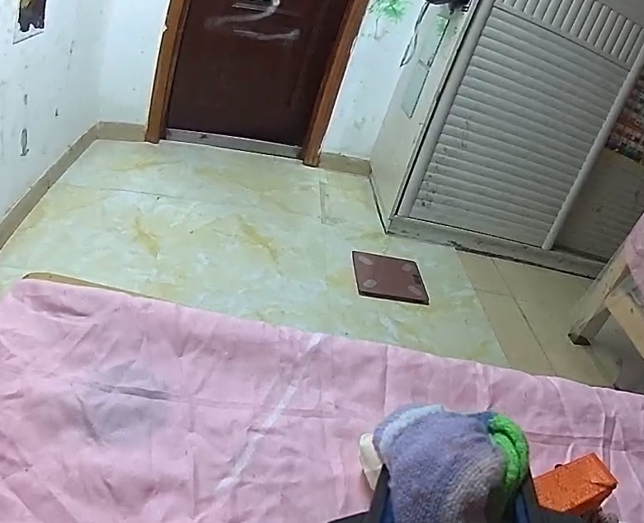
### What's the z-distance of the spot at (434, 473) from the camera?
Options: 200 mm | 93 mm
93 mm

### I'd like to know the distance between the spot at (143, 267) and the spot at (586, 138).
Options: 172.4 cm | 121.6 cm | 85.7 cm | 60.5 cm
172.4 cm

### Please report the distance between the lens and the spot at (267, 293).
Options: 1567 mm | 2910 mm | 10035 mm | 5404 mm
1567 mm

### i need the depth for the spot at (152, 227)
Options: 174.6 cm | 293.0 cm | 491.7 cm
174.6 cm

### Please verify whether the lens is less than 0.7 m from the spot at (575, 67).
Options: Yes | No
No

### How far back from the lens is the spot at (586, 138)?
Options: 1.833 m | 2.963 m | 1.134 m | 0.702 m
1.833 m

